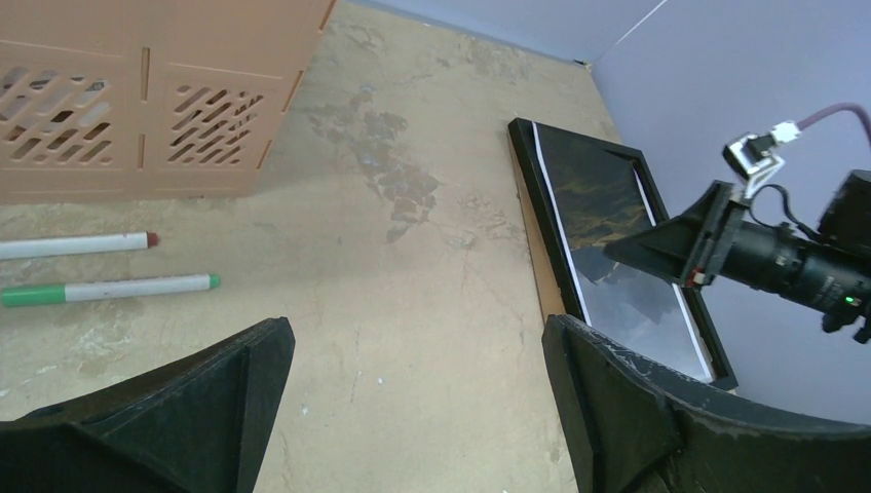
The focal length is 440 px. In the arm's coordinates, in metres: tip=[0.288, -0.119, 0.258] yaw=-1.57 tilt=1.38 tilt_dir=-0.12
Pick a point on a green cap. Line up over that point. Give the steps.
Green cap: at (46, 293)
Going straight down, the gripper lands at: (256, 421)
Offset right in the image: about -0.146 m
Offset up in the image: about 0.063 m
Image right, in the arm's axes = (cos(yaw), sin(yaw)) = (cos(-1.57), sin(-1.57)) = (0.001, -1.000)
Image up, in the arm's axes = (-sin(yaw), cos(yaw)) = (1.000, 0.001)
Move = offset right * image right + offset up * image up = -0.146 * (0.001, -1.000) + 0.063 * (1.000, 0.001) = (0.063, 0.146) m
New position = tip + move = (0.288, -0.119) + (0.063, 0.146) = (0.351, 0.027) m
Length of the move = sqrt(0.063^2 + 0.146^2) = 0.159 m
Lined up before the move (within 0.02 m)? 0.159 >= 0.02, so no
